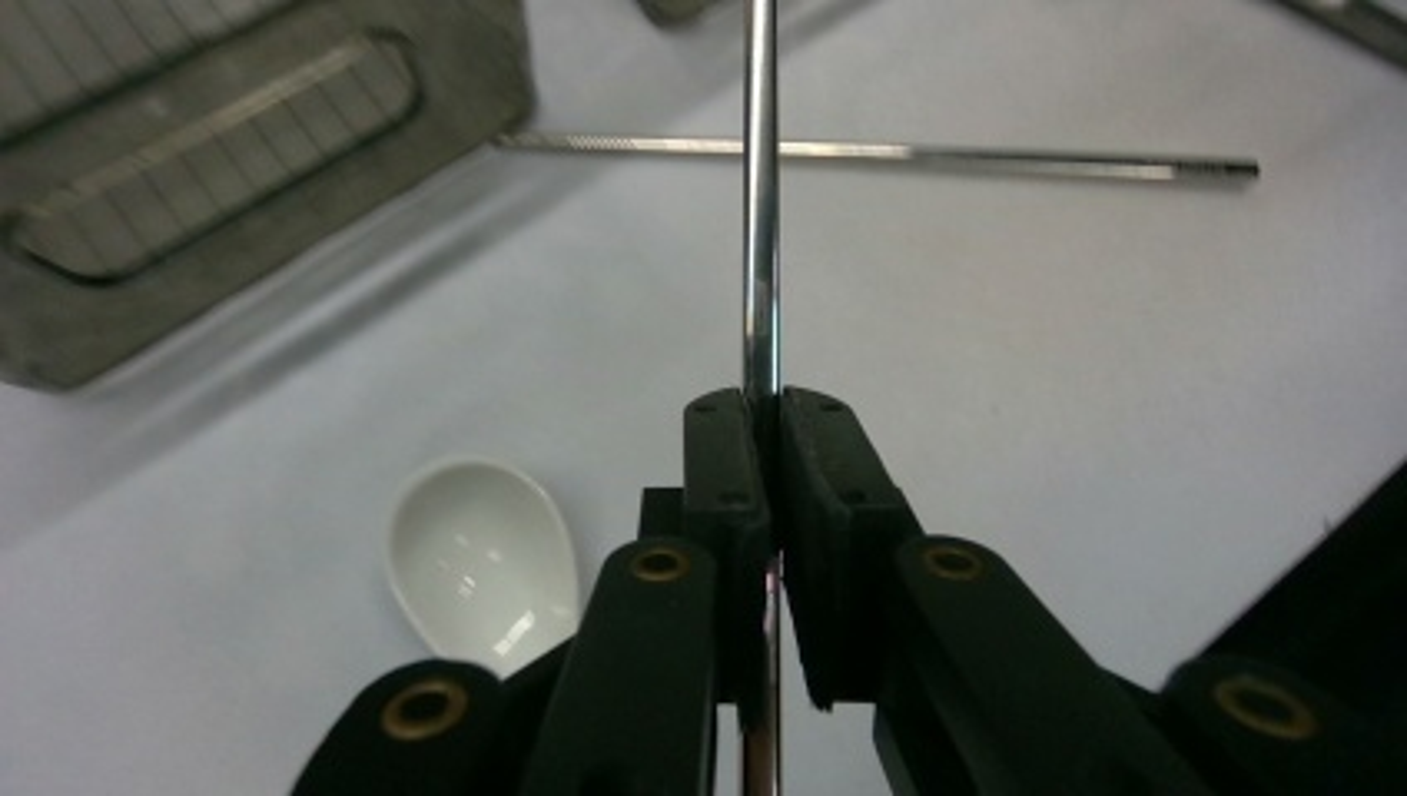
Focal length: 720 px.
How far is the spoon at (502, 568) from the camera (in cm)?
17.8
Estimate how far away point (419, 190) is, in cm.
20.2
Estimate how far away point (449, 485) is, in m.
0.187
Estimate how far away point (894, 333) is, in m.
0.209
